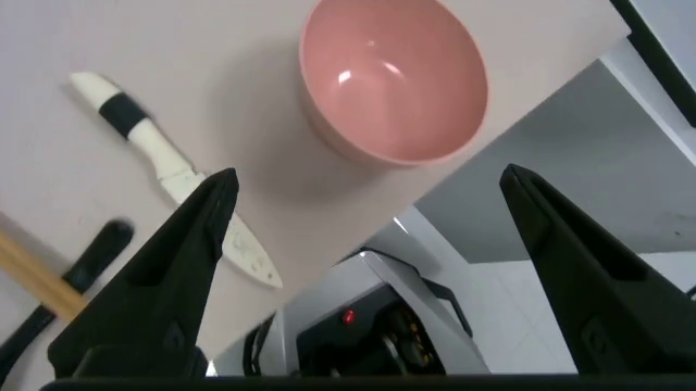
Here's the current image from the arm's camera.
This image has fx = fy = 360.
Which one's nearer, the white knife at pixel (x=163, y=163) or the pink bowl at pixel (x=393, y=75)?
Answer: the white knife
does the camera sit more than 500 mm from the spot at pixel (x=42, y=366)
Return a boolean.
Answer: false
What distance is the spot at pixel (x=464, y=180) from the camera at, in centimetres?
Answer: ~84.2 cm
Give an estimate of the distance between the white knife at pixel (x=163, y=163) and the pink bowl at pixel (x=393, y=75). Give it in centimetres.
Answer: ~21.3 cm
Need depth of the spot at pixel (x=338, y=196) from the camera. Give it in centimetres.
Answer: ~30.9 cm
